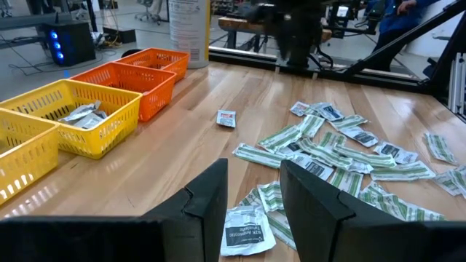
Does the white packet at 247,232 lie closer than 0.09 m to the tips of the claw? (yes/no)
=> no
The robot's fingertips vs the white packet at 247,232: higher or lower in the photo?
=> higher
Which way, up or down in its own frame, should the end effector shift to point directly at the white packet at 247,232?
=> down
